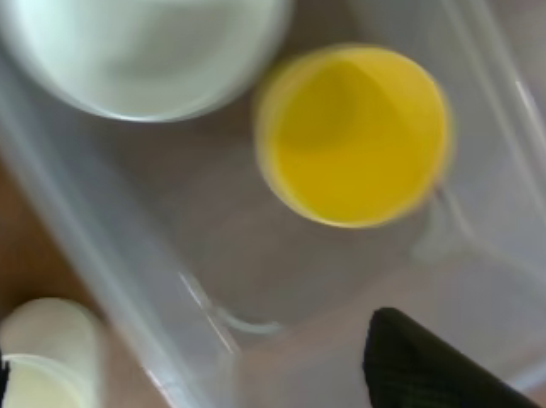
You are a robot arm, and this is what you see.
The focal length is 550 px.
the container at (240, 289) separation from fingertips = 0.247 m
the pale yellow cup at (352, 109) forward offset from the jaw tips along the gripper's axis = 0.129 m
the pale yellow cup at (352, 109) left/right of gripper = Right
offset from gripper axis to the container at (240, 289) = Right: 0.030 m; down: 0.153 m
